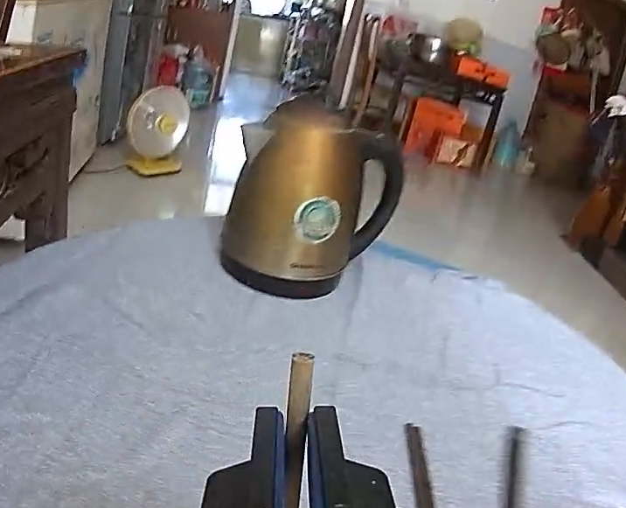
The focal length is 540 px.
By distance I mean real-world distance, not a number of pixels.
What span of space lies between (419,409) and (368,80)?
13.700ft

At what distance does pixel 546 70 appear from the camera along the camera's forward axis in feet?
14.993

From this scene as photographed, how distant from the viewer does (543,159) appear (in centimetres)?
462.4

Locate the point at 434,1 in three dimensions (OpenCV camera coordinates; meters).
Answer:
(1.072, -2.213, 4.253)

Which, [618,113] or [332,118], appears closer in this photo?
[332,118]

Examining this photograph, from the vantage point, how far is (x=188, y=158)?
286.8 cm

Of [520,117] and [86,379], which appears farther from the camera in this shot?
[520,117]

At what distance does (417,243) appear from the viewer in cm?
252.0

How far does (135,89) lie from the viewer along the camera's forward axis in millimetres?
3070

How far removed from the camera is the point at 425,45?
3.677 metres

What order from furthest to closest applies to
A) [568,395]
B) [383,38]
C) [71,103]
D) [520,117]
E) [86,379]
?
[520,117] > [383,38] > [71,103] > [568,395] > [86,379]

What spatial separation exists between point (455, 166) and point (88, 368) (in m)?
4.052

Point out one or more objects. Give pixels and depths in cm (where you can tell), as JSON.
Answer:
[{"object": "brass-coloured kettle", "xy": [314, 210], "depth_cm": 57.9}, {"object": "grey-blue tablecloth", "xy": [78, 428], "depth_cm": 36.6}, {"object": "brown chopstick", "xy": [298, 376]}]

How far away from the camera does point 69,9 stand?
1.631m

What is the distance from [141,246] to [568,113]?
480.6cm

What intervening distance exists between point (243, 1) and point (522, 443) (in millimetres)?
4625

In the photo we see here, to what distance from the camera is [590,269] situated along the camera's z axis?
284.6 centimetres

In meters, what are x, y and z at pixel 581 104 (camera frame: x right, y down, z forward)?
(2.642, -1.489, 4.667)
